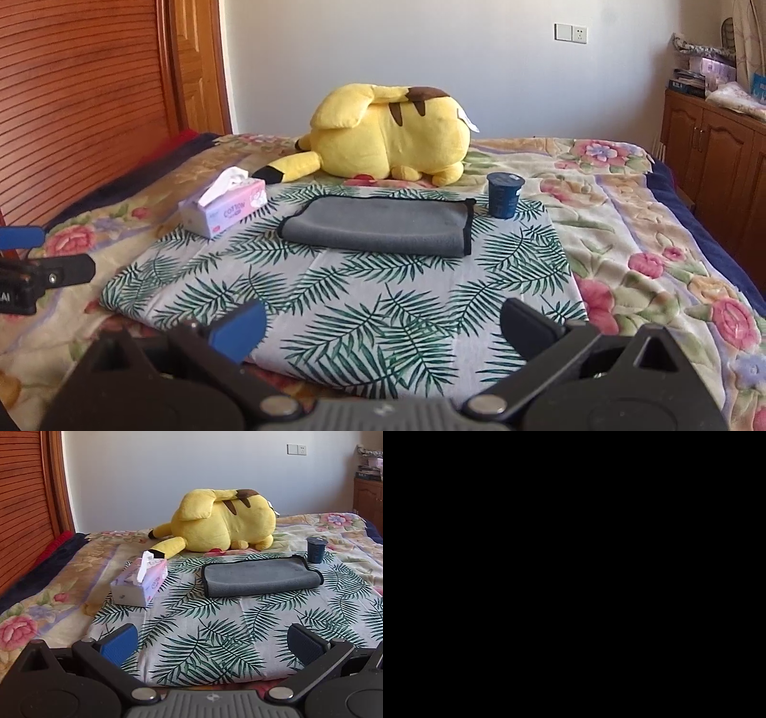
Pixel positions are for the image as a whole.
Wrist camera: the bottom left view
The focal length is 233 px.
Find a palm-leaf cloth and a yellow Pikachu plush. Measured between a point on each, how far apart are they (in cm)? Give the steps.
Palm-leaf cloth: at (243, 630), depth ≈ 40.1 cm
Yellow Pikachu plush: at (224, 519), depth ≈ 77.6 cm
Gap across the image ≈ 28.1 cm
Depth gap = 77.6 − 40.1 = 37.5 cm
Total distance = √(gap across the image² + depth gap²) = √(28.1² + 37.5²) = 46.9 cm
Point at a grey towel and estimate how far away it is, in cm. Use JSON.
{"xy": [260, 578], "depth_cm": 55.1}
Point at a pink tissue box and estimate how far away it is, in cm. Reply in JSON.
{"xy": [140, 581], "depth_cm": 45.7}
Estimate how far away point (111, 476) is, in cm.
157.0
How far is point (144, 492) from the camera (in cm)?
165.2
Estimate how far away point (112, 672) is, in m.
0.07
